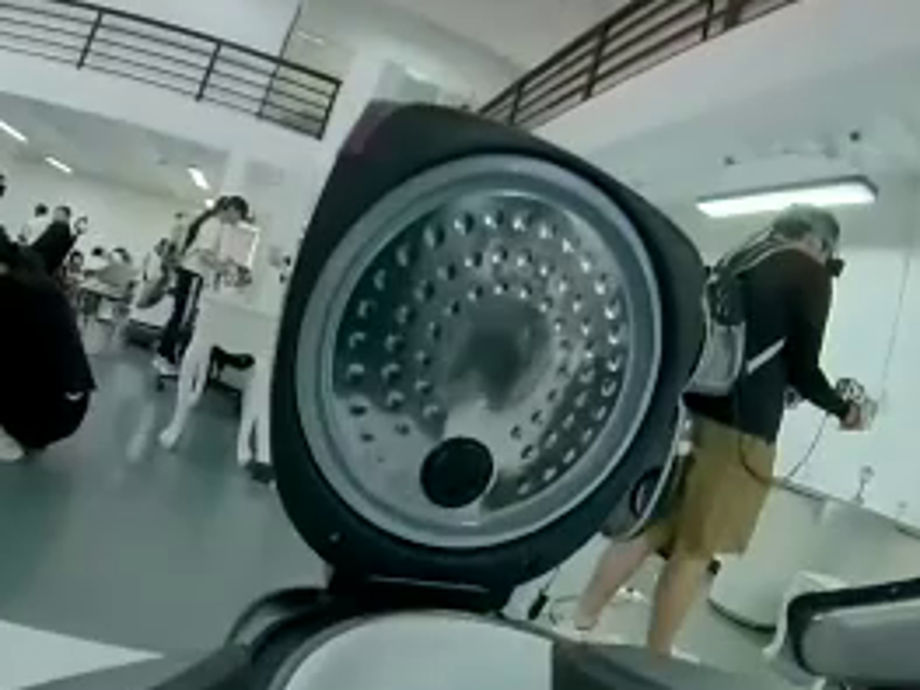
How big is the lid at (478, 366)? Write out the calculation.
True size ~ 25.6 cm
Endpoints: (420, 578), (541, 143)
Size in pixels = sqrt((541 - 420)**2 + (578 - 143)**2) = 452 px
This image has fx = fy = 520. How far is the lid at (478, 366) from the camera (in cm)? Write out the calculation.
Distance = focal length * true size / size in pixels = 520 * 25.6 / 452 = 29.5 cm
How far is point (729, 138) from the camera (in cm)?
260.5
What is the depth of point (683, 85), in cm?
249.5
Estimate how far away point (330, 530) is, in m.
0.28
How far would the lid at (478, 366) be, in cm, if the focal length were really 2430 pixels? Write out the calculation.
Distance = focal length * true size / size in pixels = 2430 * 25.6 / 452 = 137.6 cm
